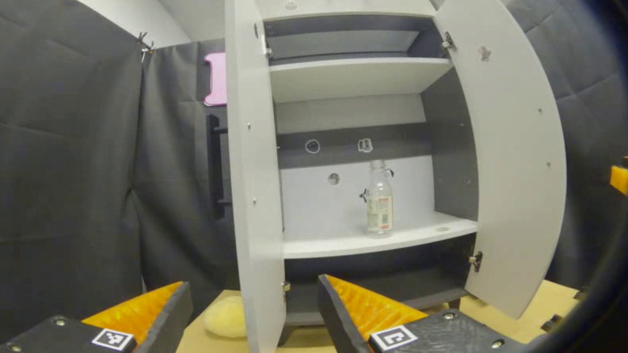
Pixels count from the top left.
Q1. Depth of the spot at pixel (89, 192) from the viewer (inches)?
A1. ~25.5 inches

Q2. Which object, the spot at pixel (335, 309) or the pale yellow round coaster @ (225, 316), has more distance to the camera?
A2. the pale yellow round coaster @ (225, 316)

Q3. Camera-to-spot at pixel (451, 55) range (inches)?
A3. ~20.8 inches

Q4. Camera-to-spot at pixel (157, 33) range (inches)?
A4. ~67.7 inches

